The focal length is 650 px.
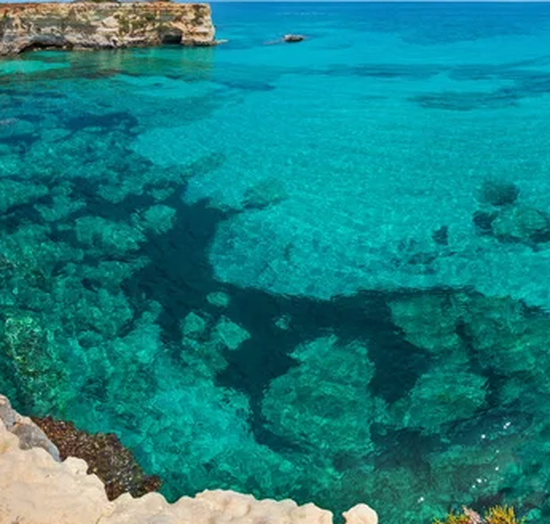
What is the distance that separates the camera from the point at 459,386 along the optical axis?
46.3 ft

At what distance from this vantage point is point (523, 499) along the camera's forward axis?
11514mm

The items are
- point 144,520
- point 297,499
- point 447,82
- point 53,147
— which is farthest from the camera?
point 447,82

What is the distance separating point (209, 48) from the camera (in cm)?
7230

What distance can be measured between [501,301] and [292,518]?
11656 millimetres

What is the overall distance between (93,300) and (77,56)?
167ft

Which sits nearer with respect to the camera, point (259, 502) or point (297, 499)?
point (259, 502)

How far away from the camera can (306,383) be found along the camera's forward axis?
14708 millimetres

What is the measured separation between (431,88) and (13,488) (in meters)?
46.1

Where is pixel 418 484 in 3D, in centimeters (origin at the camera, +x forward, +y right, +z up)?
(1196, 264, -408)

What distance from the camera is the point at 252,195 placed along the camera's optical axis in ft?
84.7

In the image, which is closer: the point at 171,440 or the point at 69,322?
the point at 171,440

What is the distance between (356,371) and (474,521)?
8.89 meters

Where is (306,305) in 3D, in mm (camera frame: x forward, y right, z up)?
(17553, 873, -1145)

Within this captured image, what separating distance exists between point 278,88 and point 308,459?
3997 cm

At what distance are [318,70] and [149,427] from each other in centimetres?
4916

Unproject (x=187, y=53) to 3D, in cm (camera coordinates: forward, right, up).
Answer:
(6670, -891, 2139)

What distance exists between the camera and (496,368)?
47.8 feet

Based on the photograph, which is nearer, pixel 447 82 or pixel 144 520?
pixel 144 520

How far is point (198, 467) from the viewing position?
1273cm

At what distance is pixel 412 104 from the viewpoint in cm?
4258

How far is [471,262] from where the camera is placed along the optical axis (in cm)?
1932

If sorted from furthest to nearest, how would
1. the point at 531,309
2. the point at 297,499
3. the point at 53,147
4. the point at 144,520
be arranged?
the point at 53,147, the point at 531,309, the point at 297,499, the point at 144,520
